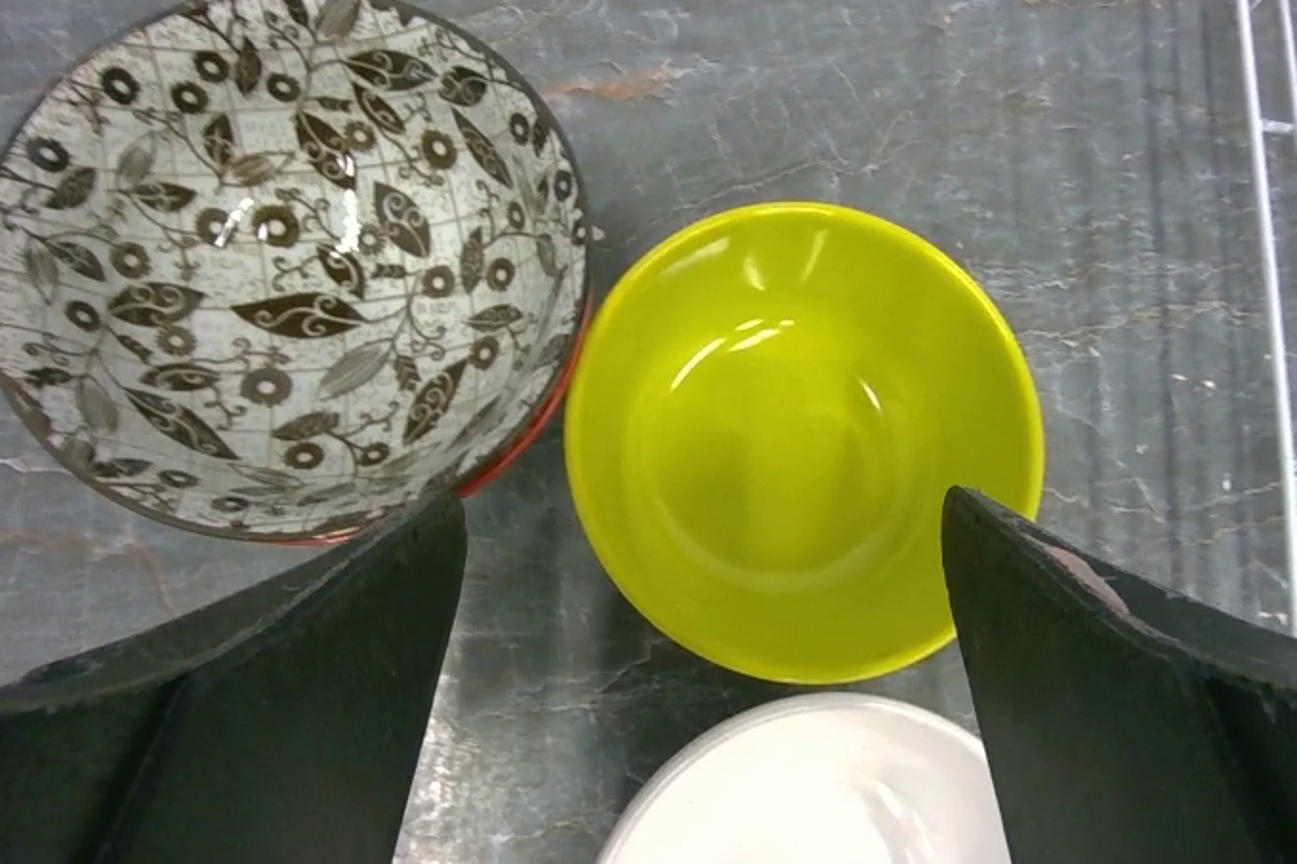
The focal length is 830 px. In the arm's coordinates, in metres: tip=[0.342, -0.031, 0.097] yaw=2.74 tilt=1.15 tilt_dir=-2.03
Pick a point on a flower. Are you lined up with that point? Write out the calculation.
Flower: pixel (267, 386)
Going straight down, the gripper lands at: (669, 550)
Gap right in the image: about -0.099 m
Gap up in the image: about 0.037 m
Image right, in the arm's axes = (cos(yaw), sin(yaw)) = (cos(2.74), sin(2.74)) = (-0.920, 0.391)
Image up, in the arm's axes = (-sin(yaw), cos(yaw)) = (-0.391, -0.920)
Move = gap right * image right + gap up * image up = -0.099 * (-0.920, 0.391) + 0.037 * (-0.391, -0.920) = (0.077, -0.073) m
Goal = tip + move = (0.342, -0.031) + (0.077, -0.073) = (0.419, -0.104) m
Distance to move = sqrt(0.077^2 + (-0.073)^2) = 0.106 m
Lined up (within 0.02 m)? 0.106 >= 0.02, so no
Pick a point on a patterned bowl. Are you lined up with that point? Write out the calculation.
Patterned bowl: pixel (279, 245)
Going straight down, the gripper lands at: (669, 550)
Gap right in the image: about -0.099 m
Gap up in the image: about 0.073 m
Image right, in the arm's axes = (cos(yaw), sin(yaw)) = (cos(2.74), sin(2.74)) = (-0.920, 0.391)
Image up, in the arm's axes = (-sin(yaw), cos(yaw)) = (-0.391, -0.920)
Move = gap right * image right + gap up * image up = -0.099 * (-0.920, 0.391) + 0.073 * (-0.391, -0.920) = (0.063, -0.106) m
Goal = tip + move = (0.342, -0.031) + (0.063, -0.106) = (0.405, -0.137) m
Distance to move = sqrt(0.063^2 + (-0.106)^2) = 0.123 m
Lined up (within 0.02 m)? 0.123 >= 0.02, so no
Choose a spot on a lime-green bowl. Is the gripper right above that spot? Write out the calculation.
Lime-green bowl: pixel (802, 391)
Going straight down, the gripper lands at: (669, 550)
Gap right in the image: about 0.038 m
Gap up in the image: about 0.044 m
Image right, in the arm's axes = (cos(yaw), sin(yaw)) = (cos(2.74), sin(2.74)) = (-0.920, 0.391)
Image up, in the arm's axes = (-sin(yaw), cos(yaw)) = (-0.391, -0.920)
Move = gap right * image right + gap up * image up = 0.038 * (-0.920, 0.391) + 0.044 * (-0.391, -0.920) = (-0.052, -0.026) m
Goal = tip + move = (0.342, -0.031) + (-0.052, -0.026) = (0.290, -0.057) m
Distance to move = sqrt((-0.052)^2 + (-0.026)^2) = 0.058 m
Lined up (within 0.02 m)? 0.058 >= 0.02, so no
